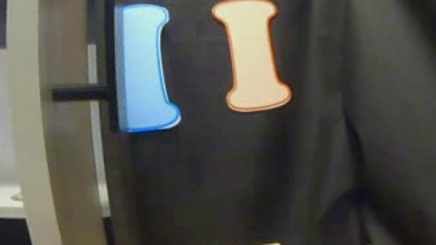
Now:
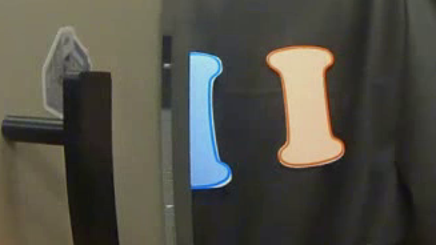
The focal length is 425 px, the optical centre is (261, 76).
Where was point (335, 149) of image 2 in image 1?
[281, 94]
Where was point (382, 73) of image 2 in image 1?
[325, 25]
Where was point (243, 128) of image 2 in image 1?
[190, 73]
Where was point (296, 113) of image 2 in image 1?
[242, 60]
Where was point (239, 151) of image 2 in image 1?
[186, 94]
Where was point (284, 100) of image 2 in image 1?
[230, 48]
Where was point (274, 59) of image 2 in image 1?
[218, 10]
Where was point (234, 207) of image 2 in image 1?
[182, 147]
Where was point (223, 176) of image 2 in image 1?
[172, 117]
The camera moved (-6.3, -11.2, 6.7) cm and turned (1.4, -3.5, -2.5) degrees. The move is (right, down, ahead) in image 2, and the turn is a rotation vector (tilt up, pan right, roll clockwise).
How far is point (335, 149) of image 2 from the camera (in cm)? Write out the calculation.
Match in image 1: (281, 94)
Lens distortion: too large to triangulate
Estimated depth ≈ 97.5 cm
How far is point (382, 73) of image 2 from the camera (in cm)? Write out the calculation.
Match in image 1: (325, 25)
Lens distortion: too large to triangulate
Estimated depth ≈ 105.5 cm
